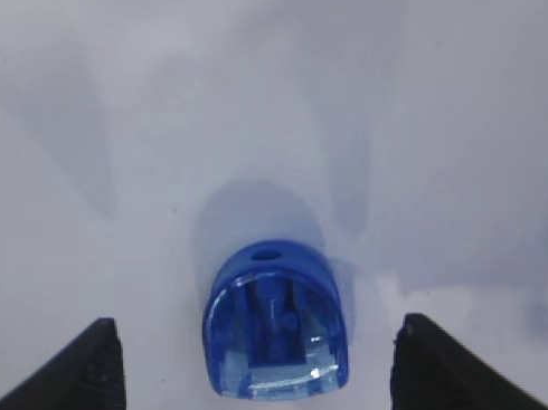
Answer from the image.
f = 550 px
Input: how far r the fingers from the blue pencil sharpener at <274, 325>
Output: Approx. 16 millimetres.
